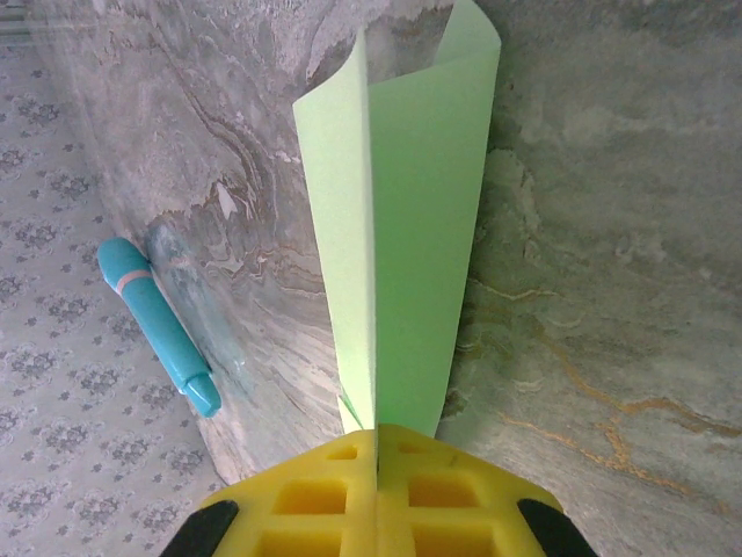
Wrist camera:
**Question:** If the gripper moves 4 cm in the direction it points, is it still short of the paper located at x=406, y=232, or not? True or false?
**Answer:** false

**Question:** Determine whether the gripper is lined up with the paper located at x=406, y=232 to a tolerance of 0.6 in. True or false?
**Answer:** false

